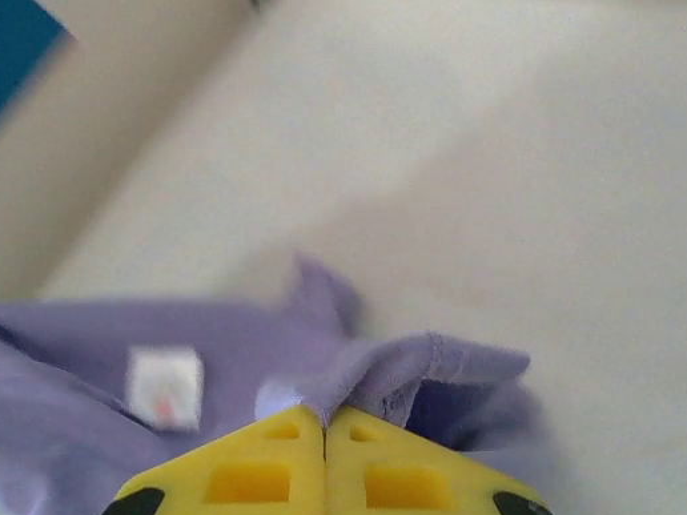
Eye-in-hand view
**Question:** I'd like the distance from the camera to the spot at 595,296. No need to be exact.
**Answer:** Roughly 34 centimetres from the viewpoint.

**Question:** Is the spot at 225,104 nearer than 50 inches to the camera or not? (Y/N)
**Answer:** Y

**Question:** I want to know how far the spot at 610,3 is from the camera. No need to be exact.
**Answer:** Around 43 centimetres.

